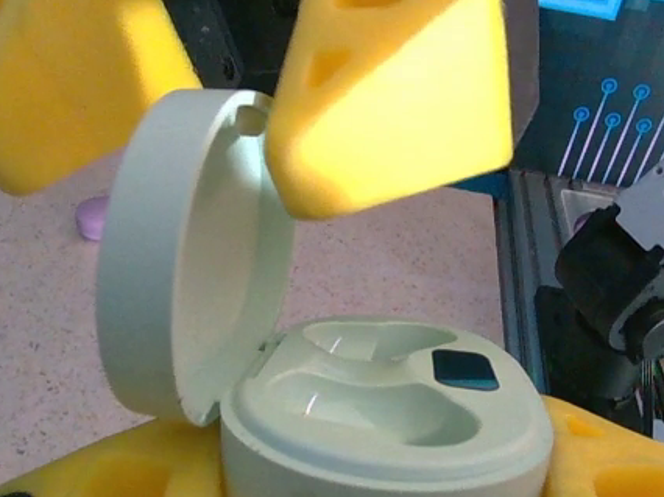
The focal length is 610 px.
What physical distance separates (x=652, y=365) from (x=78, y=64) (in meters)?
0.461

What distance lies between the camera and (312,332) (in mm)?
89

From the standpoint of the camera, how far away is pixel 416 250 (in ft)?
1.944

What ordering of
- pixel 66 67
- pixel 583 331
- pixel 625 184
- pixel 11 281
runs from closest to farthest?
pixel 66 67, pixel 583 331, pixel 11 281, pixel 625 184

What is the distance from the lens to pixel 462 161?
0.284 ft

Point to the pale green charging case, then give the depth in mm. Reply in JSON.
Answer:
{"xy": [377, 465], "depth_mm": 56}

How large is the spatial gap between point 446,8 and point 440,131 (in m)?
0.017

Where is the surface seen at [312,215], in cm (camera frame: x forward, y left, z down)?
(8.0, 0.2, -0.4)

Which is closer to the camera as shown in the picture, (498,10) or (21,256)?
(498,10)

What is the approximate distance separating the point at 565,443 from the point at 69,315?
19.02 inches

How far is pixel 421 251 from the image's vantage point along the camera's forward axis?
0.591 meters

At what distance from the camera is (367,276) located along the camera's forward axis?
1.826 feet

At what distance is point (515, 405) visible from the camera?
0.226 ft

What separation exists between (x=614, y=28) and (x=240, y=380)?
2.155 ft

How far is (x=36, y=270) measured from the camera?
0.526 meters

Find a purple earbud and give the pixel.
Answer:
(92,217)

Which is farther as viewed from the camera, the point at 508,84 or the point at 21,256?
the point at 21,256

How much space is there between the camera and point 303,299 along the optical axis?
527mm

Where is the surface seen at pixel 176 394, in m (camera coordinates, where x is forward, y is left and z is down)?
(0.064, 0.016, 0.015)
